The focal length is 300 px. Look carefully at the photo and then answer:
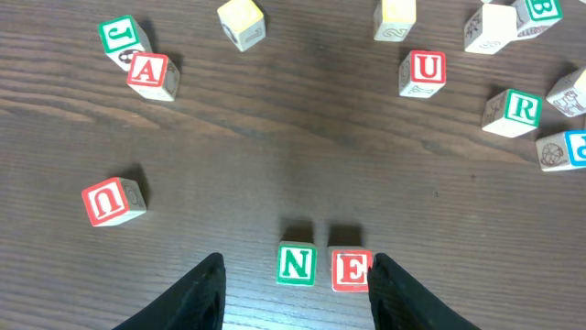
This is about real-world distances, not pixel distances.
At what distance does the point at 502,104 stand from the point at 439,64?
0.209 ft

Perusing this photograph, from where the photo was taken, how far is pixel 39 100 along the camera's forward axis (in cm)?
27.2

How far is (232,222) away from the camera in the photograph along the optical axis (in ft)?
0.85

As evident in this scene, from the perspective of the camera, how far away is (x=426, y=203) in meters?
0.26

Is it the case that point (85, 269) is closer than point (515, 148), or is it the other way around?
point (85, 269)

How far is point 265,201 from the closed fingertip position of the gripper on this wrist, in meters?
0.17

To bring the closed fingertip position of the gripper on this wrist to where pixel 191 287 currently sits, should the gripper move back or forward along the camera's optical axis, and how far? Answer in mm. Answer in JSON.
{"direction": "back", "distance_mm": 23}

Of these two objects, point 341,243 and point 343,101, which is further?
point 343,101

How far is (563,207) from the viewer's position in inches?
10.42

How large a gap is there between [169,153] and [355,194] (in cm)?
17.0

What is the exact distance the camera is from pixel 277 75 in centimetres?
28.1

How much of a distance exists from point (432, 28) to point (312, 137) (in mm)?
163

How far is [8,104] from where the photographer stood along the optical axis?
10.69 inches

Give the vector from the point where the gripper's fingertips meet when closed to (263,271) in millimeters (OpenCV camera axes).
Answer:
(-26, 56, 157)

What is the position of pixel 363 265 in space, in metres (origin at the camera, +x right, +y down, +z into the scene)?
(0.051, 0.076, 0.225)

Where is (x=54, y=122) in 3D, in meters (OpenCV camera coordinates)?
(-0.221, -0.039, 0.269)

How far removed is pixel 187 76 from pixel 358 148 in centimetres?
17.3

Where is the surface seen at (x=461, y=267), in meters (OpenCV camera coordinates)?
(0.143, 0.088, 0.255)

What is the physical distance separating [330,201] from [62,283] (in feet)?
0.78

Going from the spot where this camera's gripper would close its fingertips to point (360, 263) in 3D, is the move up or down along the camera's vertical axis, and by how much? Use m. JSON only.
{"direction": "down", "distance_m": 0.041}

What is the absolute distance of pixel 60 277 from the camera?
248mm

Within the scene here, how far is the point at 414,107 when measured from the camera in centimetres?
27.7

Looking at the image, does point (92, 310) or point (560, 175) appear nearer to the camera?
point (92, 310)

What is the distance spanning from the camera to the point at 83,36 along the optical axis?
284mm

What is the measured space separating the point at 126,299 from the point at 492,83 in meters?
0.38
